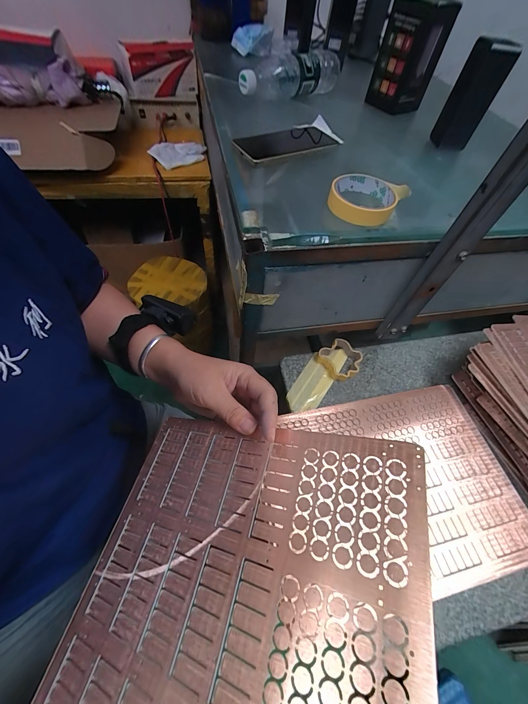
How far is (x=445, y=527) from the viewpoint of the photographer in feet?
1.184

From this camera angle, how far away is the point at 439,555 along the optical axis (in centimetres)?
34.2

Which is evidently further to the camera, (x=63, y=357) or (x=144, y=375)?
(x=144, y=375)

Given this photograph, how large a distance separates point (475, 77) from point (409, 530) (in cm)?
66.0

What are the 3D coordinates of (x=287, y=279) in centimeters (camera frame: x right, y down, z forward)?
(3.2, -9.6, 36.8)

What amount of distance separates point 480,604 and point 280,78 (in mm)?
888

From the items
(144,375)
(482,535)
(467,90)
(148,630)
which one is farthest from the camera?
(467,90)

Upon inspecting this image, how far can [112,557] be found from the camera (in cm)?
23.1

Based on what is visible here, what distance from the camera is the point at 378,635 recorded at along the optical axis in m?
0.143

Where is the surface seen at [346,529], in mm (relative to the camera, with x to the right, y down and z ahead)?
(52, 113, 176)

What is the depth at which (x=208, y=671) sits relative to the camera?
162 mm

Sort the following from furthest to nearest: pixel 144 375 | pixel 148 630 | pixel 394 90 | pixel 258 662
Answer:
pixel 394 90
pixel 144 375
pixel 148 630
pixel 258 662

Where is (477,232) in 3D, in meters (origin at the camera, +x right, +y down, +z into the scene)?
(0.256, -0.143, 0.333)

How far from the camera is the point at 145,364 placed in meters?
0.304

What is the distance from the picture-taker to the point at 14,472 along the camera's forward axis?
213mm

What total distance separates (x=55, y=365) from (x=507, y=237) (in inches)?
22.08

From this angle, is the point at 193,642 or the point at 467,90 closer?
the point at 193,642

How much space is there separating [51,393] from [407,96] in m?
0.782

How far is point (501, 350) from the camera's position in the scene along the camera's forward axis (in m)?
0.434

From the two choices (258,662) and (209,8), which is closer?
(258,662)

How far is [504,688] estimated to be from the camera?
2.150 feet

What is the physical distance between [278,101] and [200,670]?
0.802 metres
